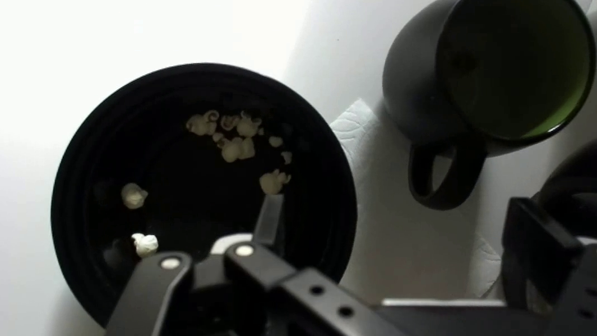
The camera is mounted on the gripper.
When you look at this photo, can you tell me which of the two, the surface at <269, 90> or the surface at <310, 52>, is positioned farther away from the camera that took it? the surface at <310, 52>
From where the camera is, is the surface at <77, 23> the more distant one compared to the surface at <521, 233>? yep
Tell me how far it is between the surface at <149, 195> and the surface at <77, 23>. 13 cm
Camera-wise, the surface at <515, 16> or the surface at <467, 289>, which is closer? the surface at <515, 16>
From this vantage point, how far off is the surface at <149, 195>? 30 cm
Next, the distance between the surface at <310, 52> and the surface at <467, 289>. 22 cm
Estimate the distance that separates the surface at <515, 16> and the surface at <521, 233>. 15 cm
